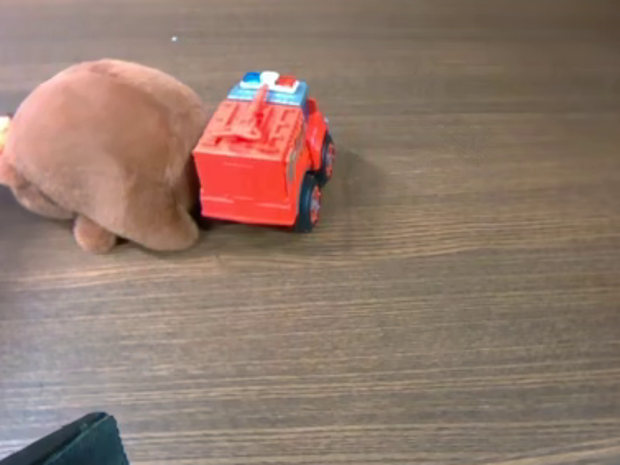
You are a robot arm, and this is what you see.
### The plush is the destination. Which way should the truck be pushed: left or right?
Left.

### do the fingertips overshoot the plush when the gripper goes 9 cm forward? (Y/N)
N.

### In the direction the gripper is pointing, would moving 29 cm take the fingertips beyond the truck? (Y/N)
Y.

